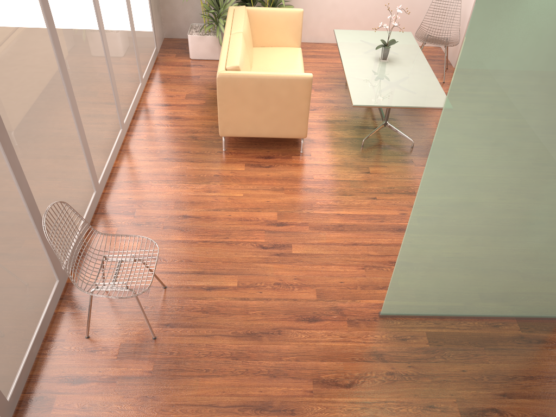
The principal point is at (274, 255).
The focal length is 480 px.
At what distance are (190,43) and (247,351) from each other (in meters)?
4.61

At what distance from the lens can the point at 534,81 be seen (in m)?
2.17

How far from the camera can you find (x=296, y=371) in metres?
3.06

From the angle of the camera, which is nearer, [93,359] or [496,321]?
[93,359]

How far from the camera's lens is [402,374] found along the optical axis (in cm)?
307

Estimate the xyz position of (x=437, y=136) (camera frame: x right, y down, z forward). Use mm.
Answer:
(806, -586, 2371)

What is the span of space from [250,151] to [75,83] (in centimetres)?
176

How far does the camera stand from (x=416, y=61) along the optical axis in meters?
5.16

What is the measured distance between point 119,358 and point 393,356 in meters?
1.79

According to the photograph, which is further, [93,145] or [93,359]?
[93,145]

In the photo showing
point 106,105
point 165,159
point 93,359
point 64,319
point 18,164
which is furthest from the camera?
point 165,159

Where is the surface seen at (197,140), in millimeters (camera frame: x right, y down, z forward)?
(-793, -1174, 4929)

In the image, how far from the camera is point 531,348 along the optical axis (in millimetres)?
3240

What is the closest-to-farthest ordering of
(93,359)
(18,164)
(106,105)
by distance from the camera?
(18,164)
(93,359)
(106,105)

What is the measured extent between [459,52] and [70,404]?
6.11m

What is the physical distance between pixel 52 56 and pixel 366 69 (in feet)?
10.0

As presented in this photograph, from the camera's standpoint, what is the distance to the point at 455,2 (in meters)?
5.87

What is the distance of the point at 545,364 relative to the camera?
3158 millimetres

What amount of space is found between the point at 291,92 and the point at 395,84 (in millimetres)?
1111

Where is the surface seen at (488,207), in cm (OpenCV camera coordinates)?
(121, -27, 269)

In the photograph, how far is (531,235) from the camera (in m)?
2.85

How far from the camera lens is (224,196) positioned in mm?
4297

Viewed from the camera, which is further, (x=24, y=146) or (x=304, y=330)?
(x=304, y=330)
